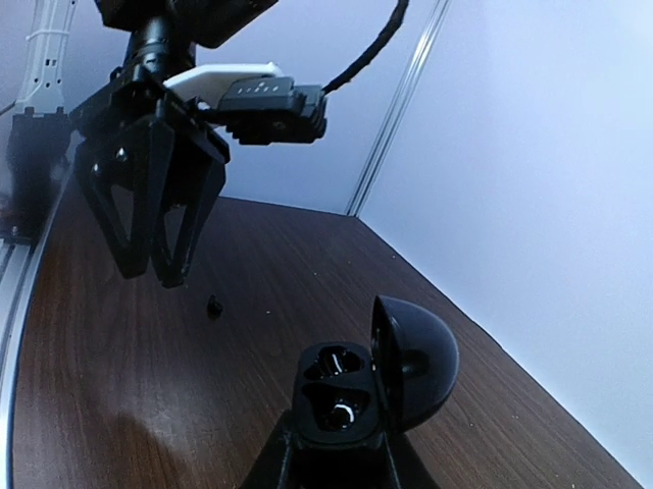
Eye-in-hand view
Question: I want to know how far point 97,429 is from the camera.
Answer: 19.8 centimetres

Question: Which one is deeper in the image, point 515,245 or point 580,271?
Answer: point 515,245

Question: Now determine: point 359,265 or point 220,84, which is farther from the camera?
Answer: point 359,265

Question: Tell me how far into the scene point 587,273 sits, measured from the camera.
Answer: 48.4 centimetres

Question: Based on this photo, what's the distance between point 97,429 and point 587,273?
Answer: 69.2 centimetres

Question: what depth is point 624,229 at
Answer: 43.5 centimetres

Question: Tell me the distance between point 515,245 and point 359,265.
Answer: 30.9 centimetres

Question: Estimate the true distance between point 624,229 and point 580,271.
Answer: 11.1 centimetres

